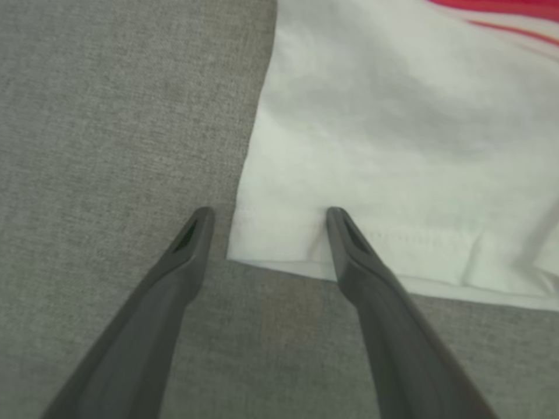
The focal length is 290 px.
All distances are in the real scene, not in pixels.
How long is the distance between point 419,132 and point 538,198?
0.157ft

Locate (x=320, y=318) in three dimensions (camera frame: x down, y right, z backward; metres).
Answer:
(0.037, 0.014, -0.099)

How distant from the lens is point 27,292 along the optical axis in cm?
9.3

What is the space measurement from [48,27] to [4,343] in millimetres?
123

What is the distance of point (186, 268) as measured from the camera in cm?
7.7

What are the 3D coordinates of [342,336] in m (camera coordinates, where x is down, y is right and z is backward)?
(0.043, 0.021, -0.099)

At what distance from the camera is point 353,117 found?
9.8 cm

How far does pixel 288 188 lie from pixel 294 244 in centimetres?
1.9

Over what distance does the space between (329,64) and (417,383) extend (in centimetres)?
9.1

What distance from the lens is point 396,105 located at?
0.095m

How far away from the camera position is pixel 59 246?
0.094 m

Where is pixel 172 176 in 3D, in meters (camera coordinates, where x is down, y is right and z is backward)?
(-0.012, -0.038, -0.098)

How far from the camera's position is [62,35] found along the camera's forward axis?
10.2cm

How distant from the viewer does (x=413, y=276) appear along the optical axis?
10.0cm

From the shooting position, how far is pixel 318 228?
99mm

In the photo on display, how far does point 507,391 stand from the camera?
102mm

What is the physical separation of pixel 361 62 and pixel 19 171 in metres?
0.126

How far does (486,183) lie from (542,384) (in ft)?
0.246
